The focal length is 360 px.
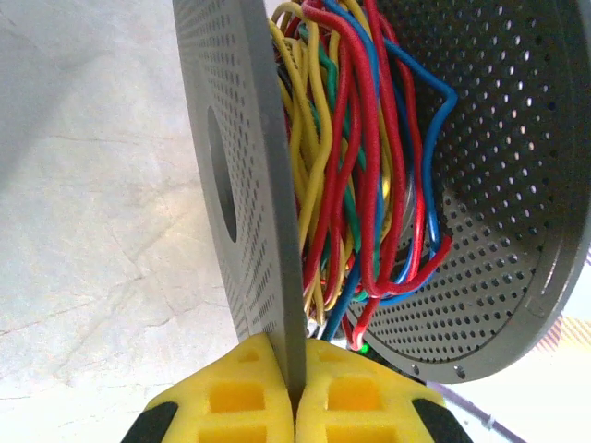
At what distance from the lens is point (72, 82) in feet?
0.784

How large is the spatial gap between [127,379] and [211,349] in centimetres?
9.9

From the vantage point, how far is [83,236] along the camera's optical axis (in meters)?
0.258

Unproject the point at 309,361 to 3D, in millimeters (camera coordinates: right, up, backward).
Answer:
(4, -30, -77)

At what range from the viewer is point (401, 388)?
6.6 cm

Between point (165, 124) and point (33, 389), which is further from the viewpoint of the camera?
point (165, 124)

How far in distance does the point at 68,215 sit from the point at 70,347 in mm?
96

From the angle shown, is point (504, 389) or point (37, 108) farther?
point (504, 389)

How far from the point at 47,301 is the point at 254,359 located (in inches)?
9.01

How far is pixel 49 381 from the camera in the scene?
251mm

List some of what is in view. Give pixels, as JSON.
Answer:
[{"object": "grey spool", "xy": [242, 166]}]

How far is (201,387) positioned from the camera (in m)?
0.068

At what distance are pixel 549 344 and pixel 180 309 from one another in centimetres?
60.4

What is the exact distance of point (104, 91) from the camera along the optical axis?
10.14 inches

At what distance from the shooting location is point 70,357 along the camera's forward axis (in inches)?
10.27

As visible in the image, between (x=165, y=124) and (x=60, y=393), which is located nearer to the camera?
(x=60, y=393)

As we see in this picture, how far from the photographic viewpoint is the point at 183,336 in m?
0.351

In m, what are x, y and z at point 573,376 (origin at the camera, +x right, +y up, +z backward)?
(0.453, -0.245, -0.574)
